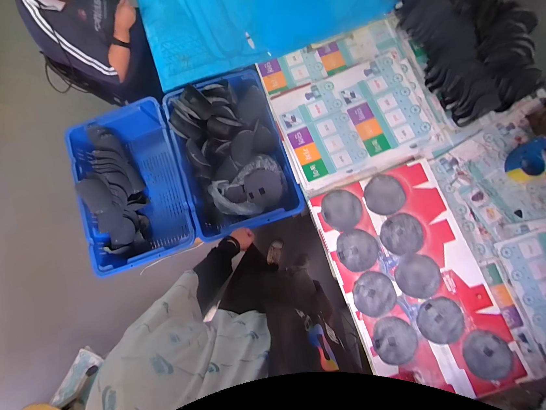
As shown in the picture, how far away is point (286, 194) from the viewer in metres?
1.052

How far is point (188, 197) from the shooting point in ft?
3.140

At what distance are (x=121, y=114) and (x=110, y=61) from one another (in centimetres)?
28.7

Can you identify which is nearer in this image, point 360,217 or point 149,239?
point 360,217

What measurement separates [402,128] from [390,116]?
0.066 metres

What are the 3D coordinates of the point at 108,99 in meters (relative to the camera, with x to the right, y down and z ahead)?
(-0.917, -0.586, 1.315)

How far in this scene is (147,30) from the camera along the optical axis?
3.611ft

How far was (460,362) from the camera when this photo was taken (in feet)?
2.731

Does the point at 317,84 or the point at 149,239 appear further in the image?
the point at 149,239

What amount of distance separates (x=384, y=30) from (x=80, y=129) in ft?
4.719

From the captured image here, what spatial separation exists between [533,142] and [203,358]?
1.463 metres

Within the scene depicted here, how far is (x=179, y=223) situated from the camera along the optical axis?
3.682ft

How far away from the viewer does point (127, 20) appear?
42.69 inches

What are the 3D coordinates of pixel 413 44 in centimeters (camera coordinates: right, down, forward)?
(61.1, -69.7, 102.4)

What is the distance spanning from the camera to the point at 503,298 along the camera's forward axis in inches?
34.97

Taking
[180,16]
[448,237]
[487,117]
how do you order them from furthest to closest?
[180,16] → [487,117] → [448,237]

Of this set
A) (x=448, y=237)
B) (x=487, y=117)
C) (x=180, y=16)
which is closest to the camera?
(x=448, y=237)

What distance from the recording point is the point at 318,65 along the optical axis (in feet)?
3.369

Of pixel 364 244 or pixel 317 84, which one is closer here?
pixel 364 244

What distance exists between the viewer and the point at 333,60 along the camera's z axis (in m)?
1.034

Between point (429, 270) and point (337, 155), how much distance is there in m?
0.552

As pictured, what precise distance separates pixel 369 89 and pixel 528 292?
3.265 ft

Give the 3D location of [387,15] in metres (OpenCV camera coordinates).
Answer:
(0.516, -0.852, 1.064)
